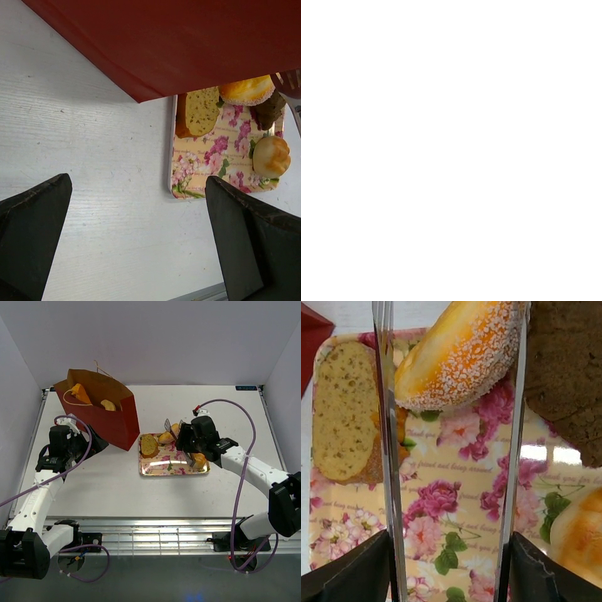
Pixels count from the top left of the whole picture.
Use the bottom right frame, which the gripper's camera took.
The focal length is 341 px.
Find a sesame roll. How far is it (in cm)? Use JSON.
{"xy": [464, 345], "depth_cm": 19.0}
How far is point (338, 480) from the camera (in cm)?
27.6
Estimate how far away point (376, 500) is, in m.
0.290
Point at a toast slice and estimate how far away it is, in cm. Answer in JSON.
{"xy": [342, 411], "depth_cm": 26.9}
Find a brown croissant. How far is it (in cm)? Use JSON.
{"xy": [580, 375], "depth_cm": 19.0}
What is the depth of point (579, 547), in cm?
19.5
